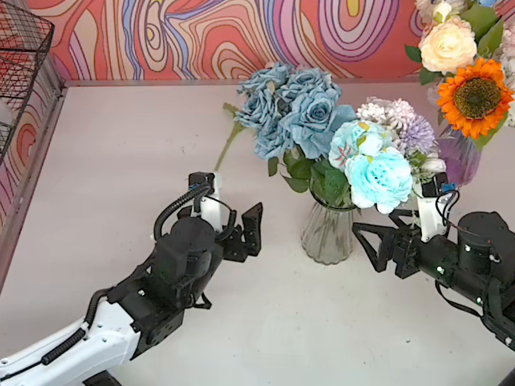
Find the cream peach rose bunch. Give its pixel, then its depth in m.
(456, 34), 0.726 m
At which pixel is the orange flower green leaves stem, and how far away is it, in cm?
(476, 100), 68.0 cm
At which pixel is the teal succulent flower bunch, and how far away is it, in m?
(290, 113), 0.669 m
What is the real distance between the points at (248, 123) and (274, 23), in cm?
52.5
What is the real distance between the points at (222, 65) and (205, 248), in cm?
71.4
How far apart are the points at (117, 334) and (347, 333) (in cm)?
45.3
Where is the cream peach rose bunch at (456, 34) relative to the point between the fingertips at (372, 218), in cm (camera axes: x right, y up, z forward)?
11.7, 28.2, -3.8
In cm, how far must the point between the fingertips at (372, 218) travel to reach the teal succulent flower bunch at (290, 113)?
23.1
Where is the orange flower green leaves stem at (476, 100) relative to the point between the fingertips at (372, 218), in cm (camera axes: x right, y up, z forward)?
12.7, 18.1, -8.4
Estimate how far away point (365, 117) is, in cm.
67.8
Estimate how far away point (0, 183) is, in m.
1.024
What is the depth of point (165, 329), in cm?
60.3
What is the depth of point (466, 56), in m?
0.724
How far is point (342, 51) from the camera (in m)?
1.227
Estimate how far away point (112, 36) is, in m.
1.177
